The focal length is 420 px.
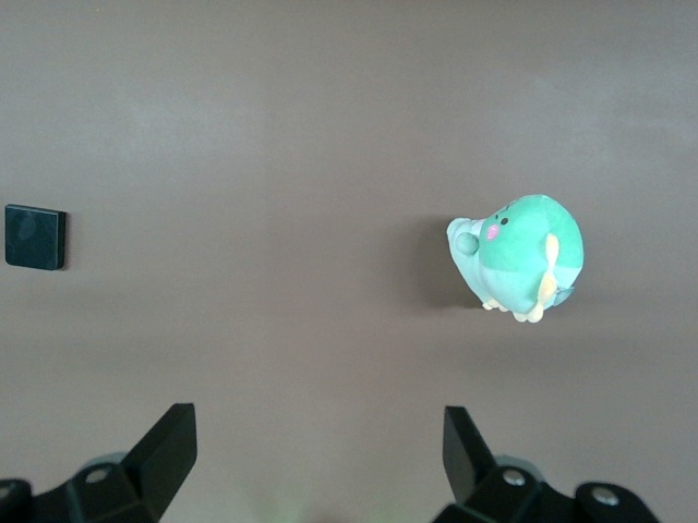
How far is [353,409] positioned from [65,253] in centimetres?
47.3

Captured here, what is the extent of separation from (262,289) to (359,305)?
14.0cm

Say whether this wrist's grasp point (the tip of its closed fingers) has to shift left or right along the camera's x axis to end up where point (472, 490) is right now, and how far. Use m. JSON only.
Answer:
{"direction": "right", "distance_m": 0.044}

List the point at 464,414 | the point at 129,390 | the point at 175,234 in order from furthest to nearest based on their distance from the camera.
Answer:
the point at 129,390, the point at 175,234, the point at 464,414

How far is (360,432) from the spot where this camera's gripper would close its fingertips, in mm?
515

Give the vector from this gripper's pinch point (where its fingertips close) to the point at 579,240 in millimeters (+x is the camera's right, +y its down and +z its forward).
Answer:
(243, -83, 264)

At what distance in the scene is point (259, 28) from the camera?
545 millimetres

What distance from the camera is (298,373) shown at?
624 mm

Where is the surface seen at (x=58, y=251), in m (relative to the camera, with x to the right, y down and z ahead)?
(-0.407, -0.017, 0.580)

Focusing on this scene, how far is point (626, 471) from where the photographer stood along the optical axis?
0.647 m

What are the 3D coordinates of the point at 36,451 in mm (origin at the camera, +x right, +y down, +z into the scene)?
(-488, 292, 648)

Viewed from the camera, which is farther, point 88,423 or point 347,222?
point 88,423

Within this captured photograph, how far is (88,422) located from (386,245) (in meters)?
0.527

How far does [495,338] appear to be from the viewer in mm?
613

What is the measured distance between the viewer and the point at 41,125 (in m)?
0.567

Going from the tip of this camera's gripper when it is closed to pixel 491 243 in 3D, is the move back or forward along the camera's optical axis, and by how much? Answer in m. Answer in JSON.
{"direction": "forward", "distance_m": 0.282}

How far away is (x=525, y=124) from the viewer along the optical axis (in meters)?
0.563

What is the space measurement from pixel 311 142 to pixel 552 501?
0.527 meters

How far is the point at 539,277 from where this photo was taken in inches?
16.29

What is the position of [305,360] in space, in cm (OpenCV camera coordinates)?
(-6.7, 14.3, 62.0)

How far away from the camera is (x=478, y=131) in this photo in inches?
22.23

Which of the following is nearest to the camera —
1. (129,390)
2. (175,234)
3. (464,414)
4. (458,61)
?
(464,414)

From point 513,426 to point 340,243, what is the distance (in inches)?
15.01

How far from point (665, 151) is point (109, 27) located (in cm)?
76.0

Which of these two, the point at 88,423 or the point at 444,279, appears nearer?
the point at 444,279

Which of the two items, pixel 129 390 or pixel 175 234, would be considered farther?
pixel 129 390

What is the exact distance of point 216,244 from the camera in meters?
0.593
